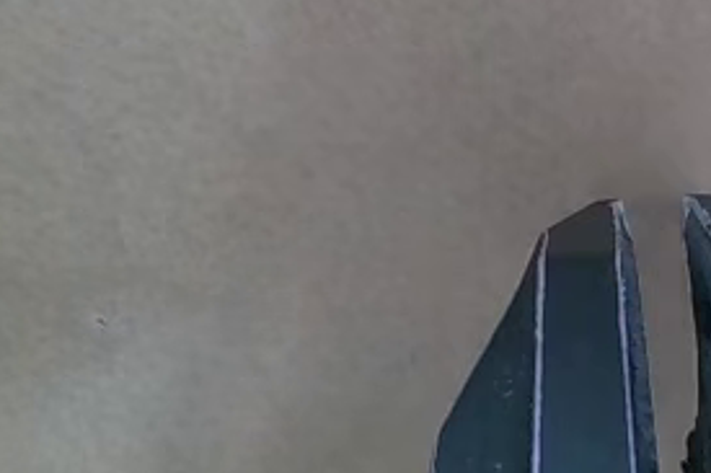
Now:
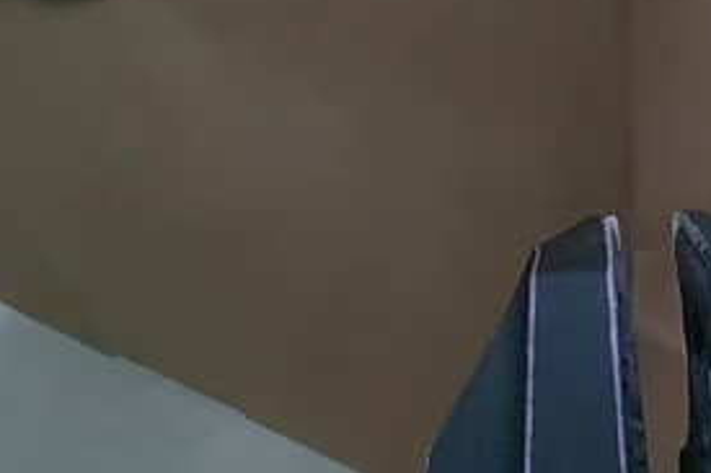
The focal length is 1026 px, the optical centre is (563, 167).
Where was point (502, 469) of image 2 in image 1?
on the gripper
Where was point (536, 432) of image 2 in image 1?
on the gripper
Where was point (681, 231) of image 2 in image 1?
on the gripper
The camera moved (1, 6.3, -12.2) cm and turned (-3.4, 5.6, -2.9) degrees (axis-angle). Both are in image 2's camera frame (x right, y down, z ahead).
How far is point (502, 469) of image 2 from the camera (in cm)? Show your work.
Same point in image 1: it moves with the camera, so can't triangulate
Depth by eye ≈ 6.6 cm
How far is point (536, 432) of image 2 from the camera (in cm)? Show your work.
Same point in image 1: it moves with the camera, so can't triangulate
Depth by eye ≈ 6.8 cm
